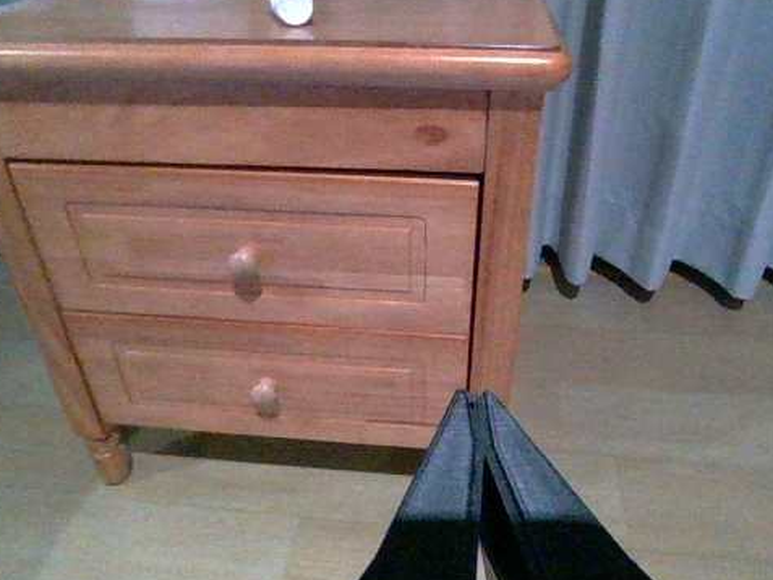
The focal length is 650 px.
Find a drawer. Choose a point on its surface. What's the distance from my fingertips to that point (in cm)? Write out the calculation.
Where the fingertips would meet: at (467, 415), depth ≈ 10.0 cm
Drawer: at (368, 253), depth ≈ 52.4 cm
Ahead = object depth − fingertip depth = 52.4 − 10.0 = 42.4 cm
Right of the fingertips ≈ -4.7 cm
Down from the fingertips ≈ -3.6 cm
Total distance = √(ahead² + right² + down²) = √(42.4² + (-4.7)² + (-3.6)²) = 42.8 cm
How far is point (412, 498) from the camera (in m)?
0.074
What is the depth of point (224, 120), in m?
0.471
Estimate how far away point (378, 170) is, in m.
0.494
